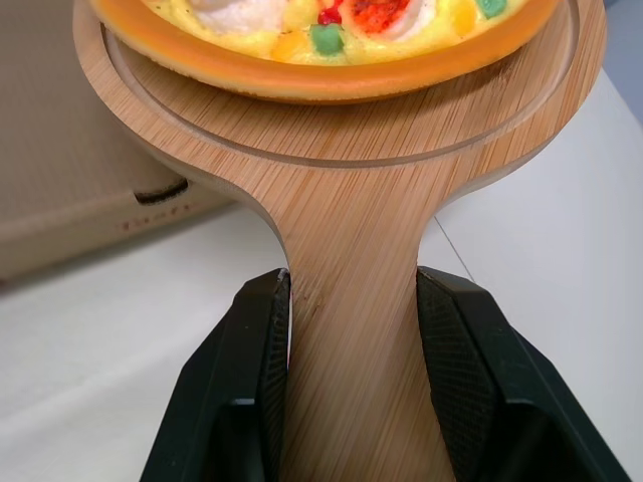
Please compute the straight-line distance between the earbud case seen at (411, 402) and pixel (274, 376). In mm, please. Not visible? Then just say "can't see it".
can't see it
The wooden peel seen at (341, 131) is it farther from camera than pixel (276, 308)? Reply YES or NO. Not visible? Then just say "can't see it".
YES
